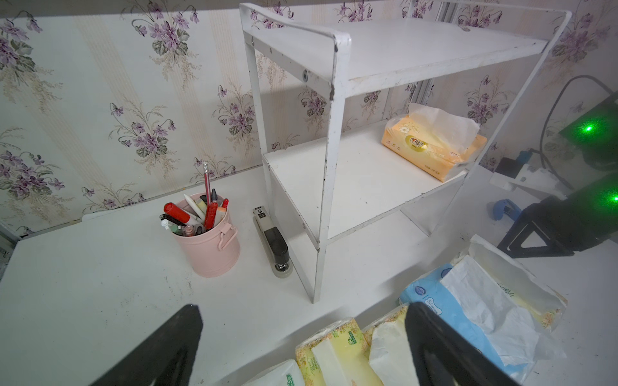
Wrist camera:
(1) How far am I from the blue tissue pack at x=426, y=290, measured at the fingertips (millimetres)?
Solution: 310 millimeters
(2) how far in front of the tool tip is the yellow tissue pack at x=408, y=138, along the approach
I need it in millimetres.
Solution: 293 millimeters
(3) distance left right from fingers to the yellow tissue pack at x=408, y=138 (millimetres)?
Solution: right by 172 millimeters
